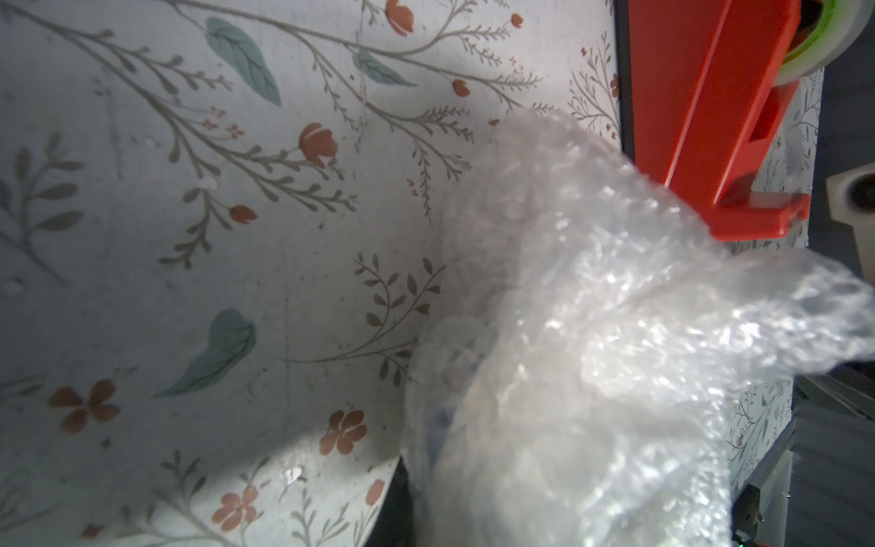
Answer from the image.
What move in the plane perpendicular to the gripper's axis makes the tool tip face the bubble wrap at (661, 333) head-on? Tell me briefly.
Shift 2.3 inches to the right and 1.5 inches up.
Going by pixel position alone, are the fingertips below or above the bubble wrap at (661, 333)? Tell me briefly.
In the picture, the fingertips are below the bubble wrap at (661, 333).
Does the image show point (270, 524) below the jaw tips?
Yes.
